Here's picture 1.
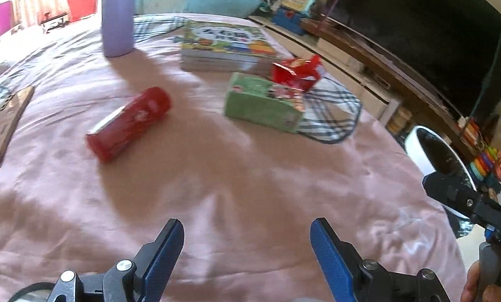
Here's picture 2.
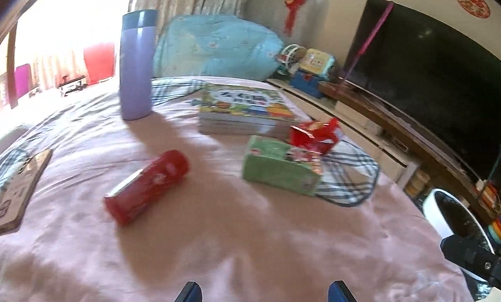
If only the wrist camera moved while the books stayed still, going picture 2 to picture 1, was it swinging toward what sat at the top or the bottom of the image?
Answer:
the bottom
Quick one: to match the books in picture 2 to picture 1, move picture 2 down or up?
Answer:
up
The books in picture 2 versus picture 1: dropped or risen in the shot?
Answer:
dropped
